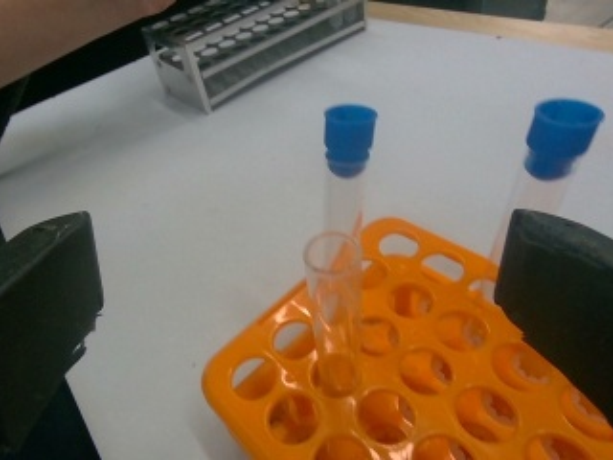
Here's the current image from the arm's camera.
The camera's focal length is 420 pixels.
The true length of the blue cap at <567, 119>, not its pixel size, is 0.023 m.
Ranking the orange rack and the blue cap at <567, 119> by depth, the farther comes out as the orange rack.
